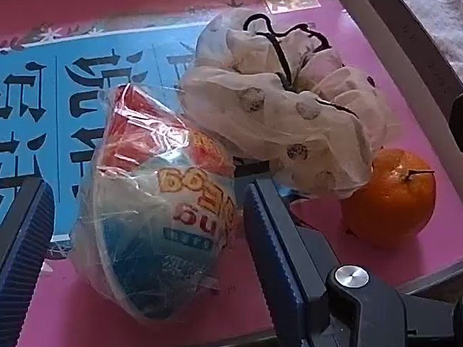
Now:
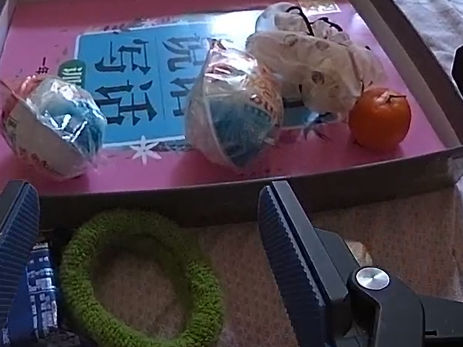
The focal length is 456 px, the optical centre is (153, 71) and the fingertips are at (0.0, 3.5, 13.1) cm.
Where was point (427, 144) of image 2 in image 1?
[459, 240]
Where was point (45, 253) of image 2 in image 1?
out of view
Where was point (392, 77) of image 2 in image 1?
[403, 118]
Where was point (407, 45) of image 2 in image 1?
[417, 61]
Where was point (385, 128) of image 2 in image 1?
[399, 221]
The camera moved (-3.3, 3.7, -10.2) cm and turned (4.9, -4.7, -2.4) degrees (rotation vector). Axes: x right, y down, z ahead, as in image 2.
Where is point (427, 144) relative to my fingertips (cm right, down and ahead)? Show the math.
Match in image 1: (459, 240)
Lens distortion: too large to triangulate
Depth ≈ 24.0 cm
Right of the camera ≈ 16.8 cm
Down from the camera ≈ 4.5 cm
Offset = (right, down, depth) − fingertips = (16.8, 4.5, 24.0) − (0.0, 3.5, 13.1) = (16.8, 1.0, 10.9) cm
Between the fingers? no
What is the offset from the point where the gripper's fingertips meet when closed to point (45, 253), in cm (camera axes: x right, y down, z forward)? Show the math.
Match in image 1: out of view, so can't triangulate
Depth ≈ 19.0 cm
Right of the camera ≈ -4.9 cm
Down from the camera ≈ 8.2 cm
Offset = (right, down, depth) − fingertips = (-4.9, 8.2, 19.0) − (0.0, 3.5, 13.1) = (-4.9, 4.7, 5.9) cm
Between the fingers? no
